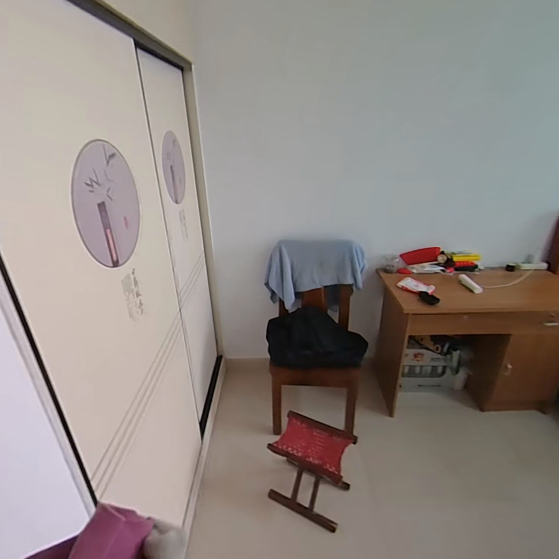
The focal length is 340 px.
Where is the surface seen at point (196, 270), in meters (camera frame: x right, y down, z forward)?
(-0.427, -0.046, 1.719)

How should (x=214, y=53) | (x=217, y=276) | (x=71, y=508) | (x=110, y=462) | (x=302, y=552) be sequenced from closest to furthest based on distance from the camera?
(x=71, y=508), (x=110, y=462), (x=302, y=552), (x=214, y=53), (x=217, y=276)

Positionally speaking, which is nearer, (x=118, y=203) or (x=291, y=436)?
(x=118, y=203)

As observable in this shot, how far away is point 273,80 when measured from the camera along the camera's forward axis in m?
1.634

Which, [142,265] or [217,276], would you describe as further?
[217,276]

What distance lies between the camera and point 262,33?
1.523 m

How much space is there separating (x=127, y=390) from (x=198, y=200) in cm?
116.6

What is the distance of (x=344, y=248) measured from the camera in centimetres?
180.9

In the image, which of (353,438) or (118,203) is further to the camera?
(353,438)

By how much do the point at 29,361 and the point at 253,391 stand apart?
4.752 feet

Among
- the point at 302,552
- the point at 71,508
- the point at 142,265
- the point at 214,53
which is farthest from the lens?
the point at 214,53

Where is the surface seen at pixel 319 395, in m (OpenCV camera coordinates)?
(0.236, 0.681, 1.975)

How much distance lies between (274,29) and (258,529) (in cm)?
218.3

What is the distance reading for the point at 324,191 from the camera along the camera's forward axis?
1.755 meters

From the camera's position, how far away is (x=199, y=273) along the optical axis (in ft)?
5.857

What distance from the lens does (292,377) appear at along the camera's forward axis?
1683 millimetres

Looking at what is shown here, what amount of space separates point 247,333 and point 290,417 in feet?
1.908

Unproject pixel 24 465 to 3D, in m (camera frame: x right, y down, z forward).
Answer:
(-0.409, 0.298, 0.539)

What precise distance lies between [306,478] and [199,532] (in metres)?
0.501

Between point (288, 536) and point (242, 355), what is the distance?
34.63 inches

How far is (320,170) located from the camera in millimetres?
1798

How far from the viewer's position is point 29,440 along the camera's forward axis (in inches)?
21.40

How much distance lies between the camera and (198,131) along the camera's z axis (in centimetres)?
164.0
